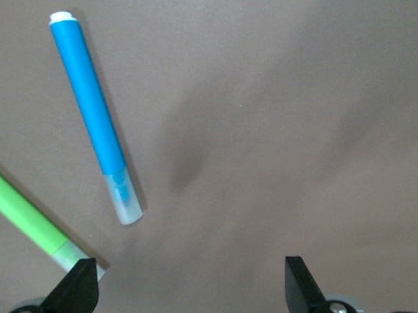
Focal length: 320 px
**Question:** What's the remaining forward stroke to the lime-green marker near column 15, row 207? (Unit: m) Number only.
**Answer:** 0.041

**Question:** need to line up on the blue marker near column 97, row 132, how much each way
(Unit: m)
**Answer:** 0.058 to the left / 0.064 up

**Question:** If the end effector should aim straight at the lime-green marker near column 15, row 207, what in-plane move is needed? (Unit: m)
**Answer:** 0.113 to the left / 0.016 up

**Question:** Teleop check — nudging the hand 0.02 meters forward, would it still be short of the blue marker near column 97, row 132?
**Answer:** yes

